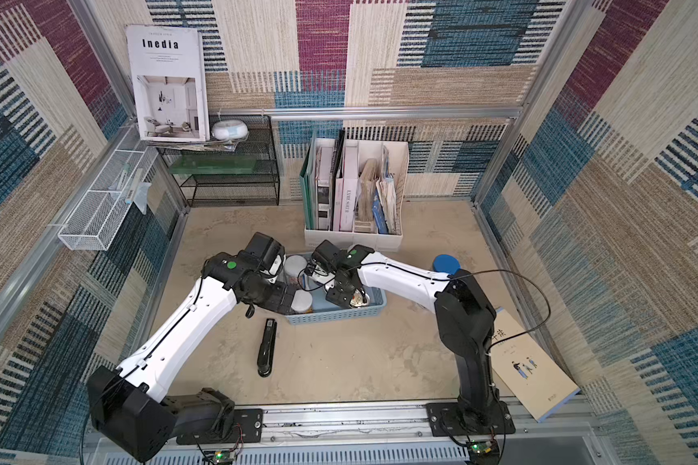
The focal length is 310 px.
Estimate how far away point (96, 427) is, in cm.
42.6
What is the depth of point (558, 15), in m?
0.784
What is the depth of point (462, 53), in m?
0.846
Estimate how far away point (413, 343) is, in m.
0.882
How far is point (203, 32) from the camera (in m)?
0.787
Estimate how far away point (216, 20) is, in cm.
77.1
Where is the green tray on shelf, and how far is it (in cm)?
(226, 164), 104.1 cm
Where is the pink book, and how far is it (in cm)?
(346, 197), 97.7 cm
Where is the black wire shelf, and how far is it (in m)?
(237, 164), 1.048 m
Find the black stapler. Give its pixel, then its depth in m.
(266, 355), 0.819 m
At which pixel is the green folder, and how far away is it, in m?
(307, 175), 0.867 m
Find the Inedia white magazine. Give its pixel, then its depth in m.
(168, 63), 0.774 m
